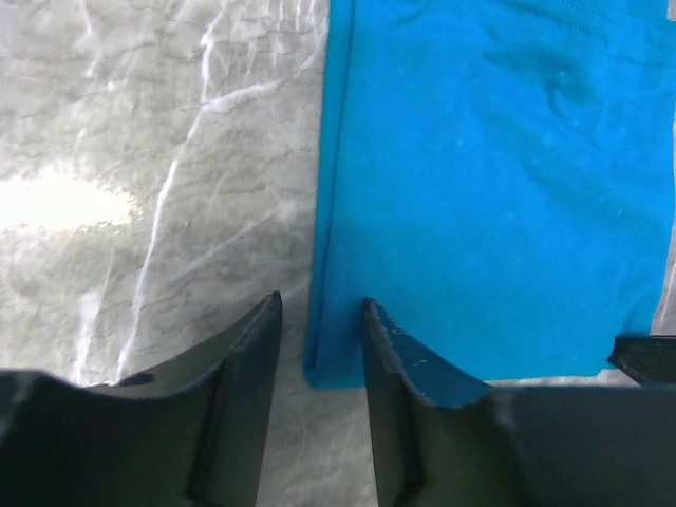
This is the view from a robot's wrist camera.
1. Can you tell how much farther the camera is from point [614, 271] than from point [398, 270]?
45 mm
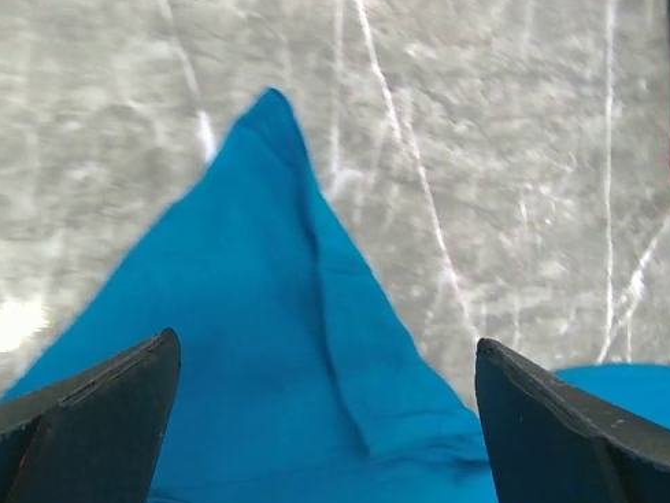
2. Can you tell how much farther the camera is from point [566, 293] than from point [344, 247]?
65 mm
